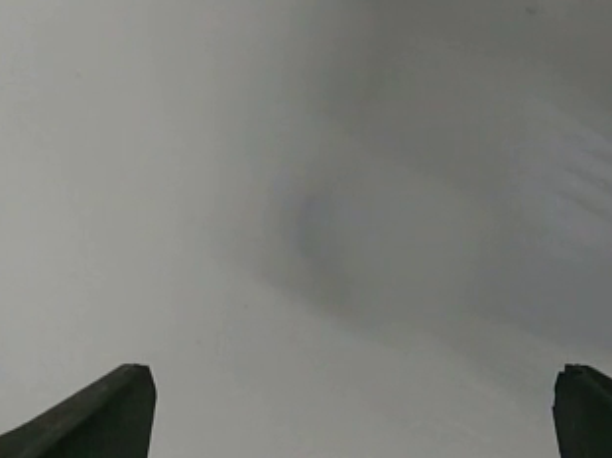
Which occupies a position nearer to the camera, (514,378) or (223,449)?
(514,378)

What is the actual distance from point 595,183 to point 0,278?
0.210 meters

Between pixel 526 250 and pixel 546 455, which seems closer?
pixel 526 250

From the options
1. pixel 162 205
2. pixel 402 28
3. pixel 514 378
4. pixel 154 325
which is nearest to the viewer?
pixel 402 28

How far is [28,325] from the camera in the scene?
0.288 metres

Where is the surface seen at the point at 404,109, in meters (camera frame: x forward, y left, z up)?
(0.173, -0.022, 0.027)

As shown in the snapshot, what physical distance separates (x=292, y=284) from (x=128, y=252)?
5.7cm

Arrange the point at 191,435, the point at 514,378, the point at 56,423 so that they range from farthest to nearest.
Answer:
the point at 191,435 → the point at 514,378 → the point at 56,423

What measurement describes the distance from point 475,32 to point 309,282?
83 mm

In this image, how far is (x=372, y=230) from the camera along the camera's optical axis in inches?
7.58

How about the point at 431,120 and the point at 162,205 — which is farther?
the point at 162,205

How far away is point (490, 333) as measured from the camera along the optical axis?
18.9 centimetres

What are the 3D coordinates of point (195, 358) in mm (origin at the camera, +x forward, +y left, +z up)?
(250, 35, -42)

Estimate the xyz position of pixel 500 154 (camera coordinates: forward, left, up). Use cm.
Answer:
(16.6, -4.2, 1.6)

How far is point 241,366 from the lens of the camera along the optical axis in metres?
0.241

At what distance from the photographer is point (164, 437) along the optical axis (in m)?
0.281

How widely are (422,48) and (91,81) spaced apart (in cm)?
9.6

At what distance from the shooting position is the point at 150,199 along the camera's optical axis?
0.225 m

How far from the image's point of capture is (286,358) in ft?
0.754

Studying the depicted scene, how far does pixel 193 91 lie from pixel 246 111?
0.052 feet

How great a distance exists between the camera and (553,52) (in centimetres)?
15.1

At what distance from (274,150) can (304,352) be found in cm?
6.3

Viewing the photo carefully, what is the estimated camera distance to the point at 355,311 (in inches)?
8.18
